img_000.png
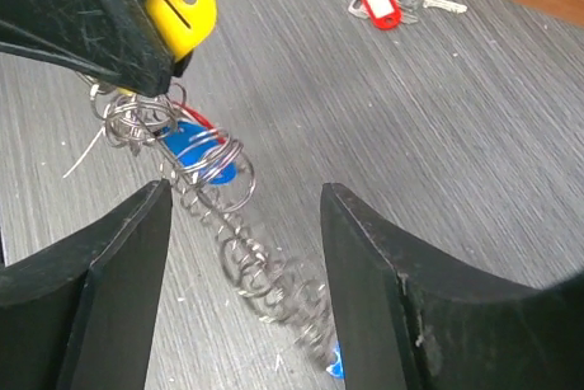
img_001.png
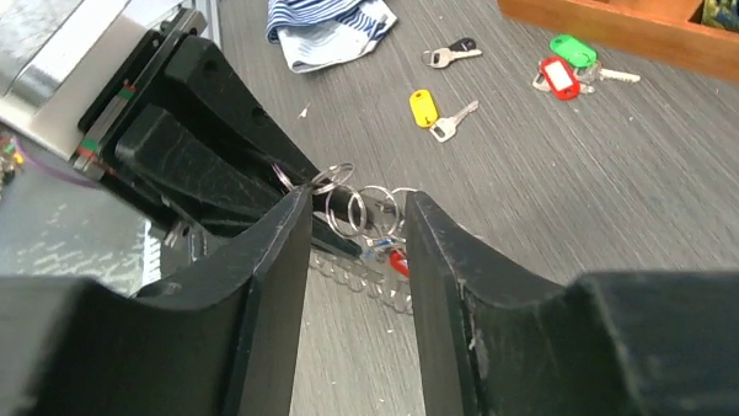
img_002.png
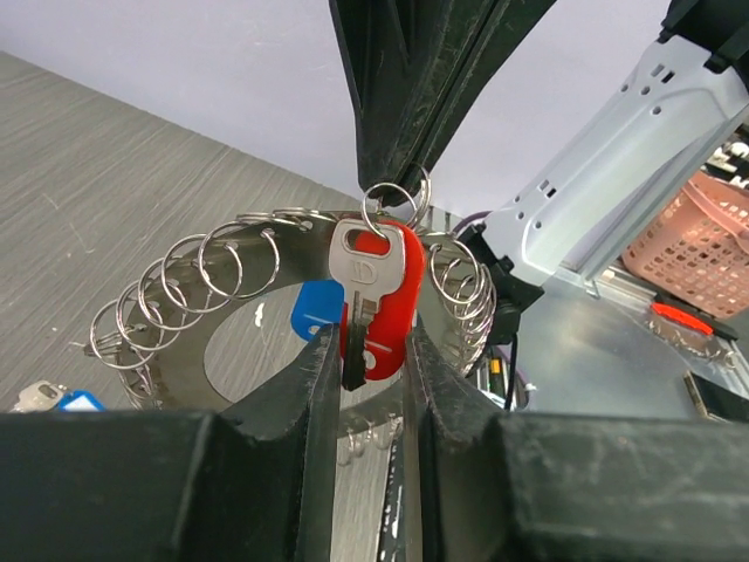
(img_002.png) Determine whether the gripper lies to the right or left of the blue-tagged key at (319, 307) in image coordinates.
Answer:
right
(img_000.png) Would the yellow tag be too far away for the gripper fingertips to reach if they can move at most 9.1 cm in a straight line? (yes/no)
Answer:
no
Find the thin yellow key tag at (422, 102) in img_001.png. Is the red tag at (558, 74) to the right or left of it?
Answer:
right
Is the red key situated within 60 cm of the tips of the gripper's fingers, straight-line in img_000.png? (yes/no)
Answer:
yes
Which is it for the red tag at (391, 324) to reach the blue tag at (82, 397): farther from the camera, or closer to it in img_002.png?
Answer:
farther
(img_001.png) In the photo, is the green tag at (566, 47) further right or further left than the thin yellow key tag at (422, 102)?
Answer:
right
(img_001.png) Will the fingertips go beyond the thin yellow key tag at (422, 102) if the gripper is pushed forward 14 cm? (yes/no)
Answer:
no
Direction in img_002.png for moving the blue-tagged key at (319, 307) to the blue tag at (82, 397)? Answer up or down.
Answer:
down
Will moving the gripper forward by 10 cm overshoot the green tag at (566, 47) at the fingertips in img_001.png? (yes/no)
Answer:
no
